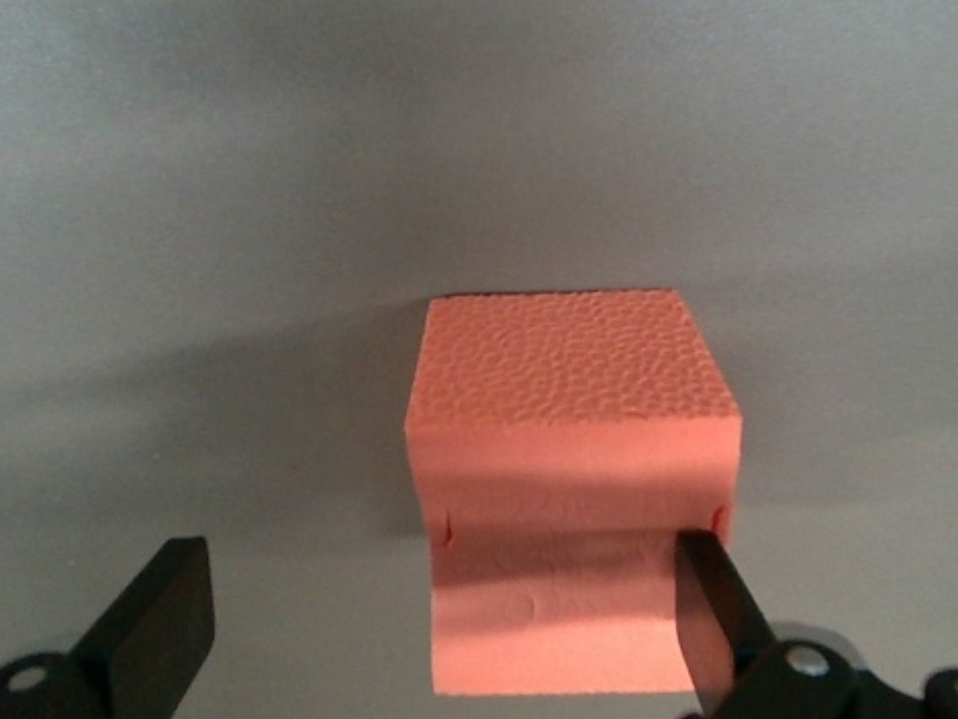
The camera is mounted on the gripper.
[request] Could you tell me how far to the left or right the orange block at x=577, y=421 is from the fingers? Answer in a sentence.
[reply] The left/right gap between the gripper fingers and the orange block measures 1.0 inches right.
